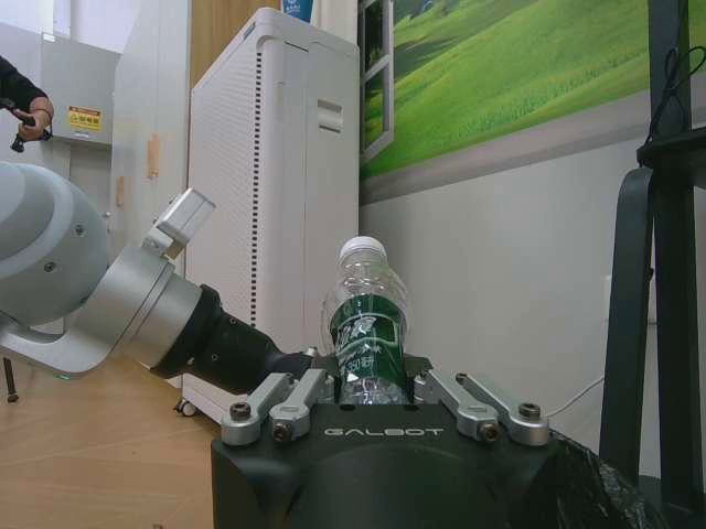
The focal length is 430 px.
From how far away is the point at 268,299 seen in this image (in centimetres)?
96.9

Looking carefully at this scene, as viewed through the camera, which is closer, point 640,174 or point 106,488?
point 640,174

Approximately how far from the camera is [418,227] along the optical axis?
4.106ft

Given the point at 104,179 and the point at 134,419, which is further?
the point at 104,179

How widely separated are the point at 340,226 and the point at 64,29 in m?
3.237

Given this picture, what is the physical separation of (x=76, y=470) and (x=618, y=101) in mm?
1366

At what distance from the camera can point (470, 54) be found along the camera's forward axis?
1.114 metres

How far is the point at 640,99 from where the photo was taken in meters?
0.794

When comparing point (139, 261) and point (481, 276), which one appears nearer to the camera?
point (139, 261)

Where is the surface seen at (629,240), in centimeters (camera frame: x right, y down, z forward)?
(37.8, -3.6, 57.2)

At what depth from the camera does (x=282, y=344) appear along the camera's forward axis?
98.2cm

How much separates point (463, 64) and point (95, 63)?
2.975 metres

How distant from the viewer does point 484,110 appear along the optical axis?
107.4 centimetres

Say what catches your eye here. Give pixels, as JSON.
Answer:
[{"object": "clear bottle", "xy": [366, 331]}]

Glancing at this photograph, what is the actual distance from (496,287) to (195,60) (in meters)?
1.235

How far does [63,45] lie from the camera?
9.686 feet

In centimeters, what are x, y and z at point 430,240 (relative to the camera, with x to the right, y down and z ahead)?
(23.5, -7.6, 121.3)

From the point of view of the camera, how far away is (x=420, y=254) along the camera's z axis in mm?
1245
